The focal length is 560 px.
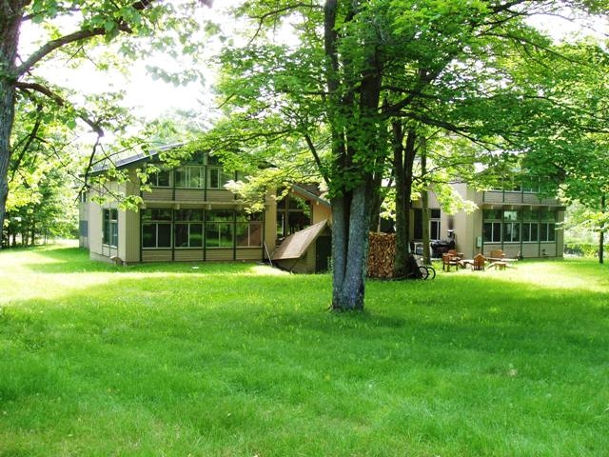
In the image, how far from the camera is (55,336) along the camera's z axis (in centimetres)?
902

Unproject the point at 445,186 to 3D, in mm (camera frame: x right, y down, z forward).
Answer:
(6296, -1887, 24750)

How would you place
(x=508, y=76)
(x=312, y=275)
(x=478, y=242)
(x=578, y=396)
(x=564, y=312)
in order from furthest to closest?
(x=478, y=242)
(x=312, y=275)
(x=508, y=76)
(x=564, y=312)
(x=578, y=396)

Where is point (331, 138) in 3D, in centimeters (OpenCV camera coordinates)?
(65, -215, 1329)

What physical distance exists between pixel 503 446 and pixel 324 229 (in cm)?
2334

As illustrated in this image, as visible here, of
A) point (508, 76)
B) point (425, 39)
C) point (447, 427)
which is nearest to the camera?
point (447, 427)

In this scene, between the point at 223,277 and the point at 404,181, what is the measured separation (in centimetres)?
752

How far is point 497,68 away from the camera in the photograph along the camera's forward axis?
15109mm

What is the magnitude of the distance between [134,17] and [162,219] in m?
25.0

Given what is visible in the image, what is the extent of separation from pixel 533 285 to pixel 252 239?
16.5 meters

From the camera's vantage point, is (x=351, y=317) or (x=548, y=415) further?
(x=351, y=317)

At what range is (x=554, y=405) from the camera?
19.0 feet

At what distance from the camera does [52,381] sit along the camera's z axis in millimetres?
6469

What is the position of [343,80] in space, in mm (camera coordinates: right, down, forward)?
(761, -2922, 10969)

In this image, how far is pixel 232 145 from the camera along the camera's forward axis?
12.9m

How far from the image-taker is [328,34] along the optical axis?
11.8 m

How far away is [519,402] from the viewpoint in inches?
232

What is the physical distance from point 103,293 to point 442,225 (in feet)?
88.4

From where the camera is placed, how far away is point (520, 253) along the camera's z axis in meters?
38.3

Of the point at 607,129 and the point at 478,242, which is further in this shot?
the point at 478,242

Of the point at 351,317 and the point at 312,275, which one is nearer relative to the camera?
the point at 351,317

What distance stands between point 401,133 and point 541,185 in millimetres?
8918

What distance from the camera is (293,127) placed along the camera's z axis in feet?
39.4
